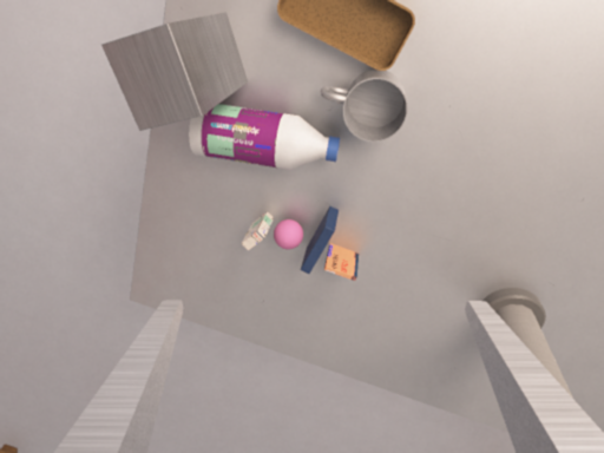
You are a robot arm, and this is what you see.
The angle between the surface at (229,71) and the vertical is 0 deg.
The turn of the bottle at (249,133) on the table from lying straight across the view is 6 deg.
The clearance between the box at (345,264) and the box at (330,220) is 1.4 cm.
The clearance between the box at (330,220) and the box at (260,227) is 6.4 cm.
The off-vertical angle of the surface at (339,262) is 0 deg.
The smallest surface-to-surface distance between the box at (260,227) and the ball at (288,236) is 0.8 cm.
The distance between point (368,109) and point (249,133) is 14.9 cm.
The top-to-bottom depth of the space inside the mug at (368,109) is 5.1 cm.
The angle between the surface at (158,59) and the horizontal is 0 deg.
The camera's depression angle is 59 deg.
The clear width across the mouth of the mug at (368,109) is 6.8 cm.
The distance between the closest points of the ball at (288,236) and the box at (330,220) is 1.4 cm.
